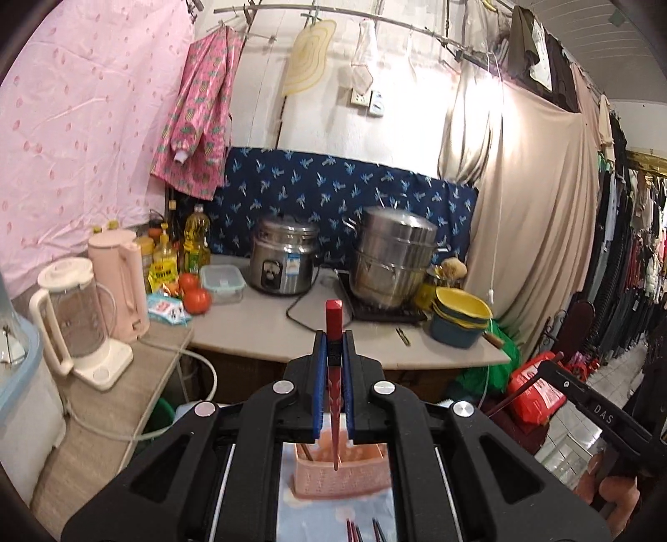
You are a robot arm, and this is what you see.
- The steel steamer pot near x=392, y=259 width?
- Roughly 10.9 inches
- Which one is deeper in the image, the pink perforated utensil holder near x=342, y=480 or the rice cooker near x=284, y=261?
- The rice cooker
- How far is the counter near x=259, y=329 from where the picture was taken?
- Roughly 27.7 inches
- Identify whichever of the steel steamer pot near x=392, y=259 and the red chopstick near x=334, y=321 lies farther from the camera.
- The steel steamer pot
